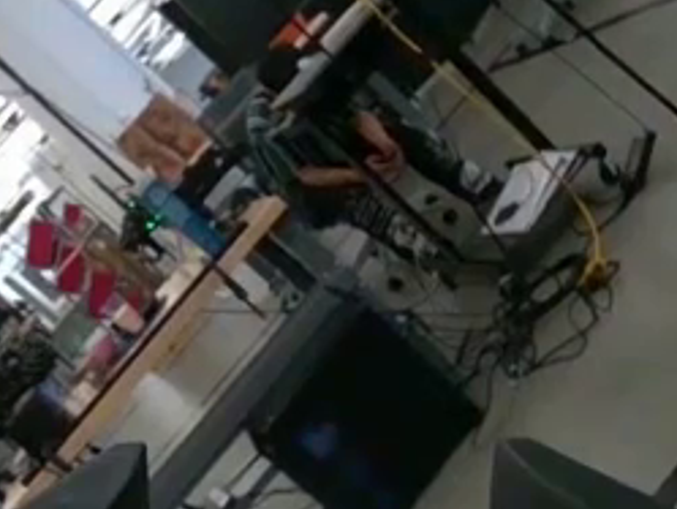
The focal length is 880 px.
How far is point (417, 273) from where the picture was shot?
3472mm

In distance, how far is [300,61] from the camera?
114.50 inches

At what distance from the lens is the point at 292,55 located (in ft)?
9.66

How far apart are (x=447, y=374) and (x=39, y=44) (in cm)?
201.9

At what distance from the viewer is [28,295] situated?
2868 mm

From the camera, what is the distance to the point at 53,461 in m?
2.46

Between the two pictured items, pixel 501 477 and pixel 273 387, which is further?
pixel 273 387

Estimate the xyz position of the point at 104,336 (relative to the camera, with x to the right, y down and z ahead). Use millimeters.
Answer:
(-737, 256, 2695)

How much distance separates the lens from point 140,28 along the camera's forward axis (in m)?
3.59

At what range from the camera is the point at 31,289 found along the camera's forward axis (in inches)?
112.59

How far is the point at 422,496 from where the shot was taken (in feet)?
8.43

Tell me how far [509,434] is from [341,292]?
60.9 centimetres

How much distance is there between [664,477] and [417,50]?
158.5 centimetres

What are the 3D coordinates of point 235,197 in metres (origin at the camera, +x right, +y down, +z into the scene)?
(-0.360, -0.191, 3.015)

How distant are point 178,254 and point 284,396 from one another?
25.53 inches

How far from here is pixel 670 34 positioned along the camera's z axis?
12.130 ft

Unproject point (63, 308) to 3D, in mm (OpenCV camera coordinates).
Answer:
(-880, 173, 2735)

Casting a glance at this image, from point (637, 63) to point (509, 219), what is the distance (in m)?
1.07

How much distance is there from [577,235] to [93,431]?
1.65m
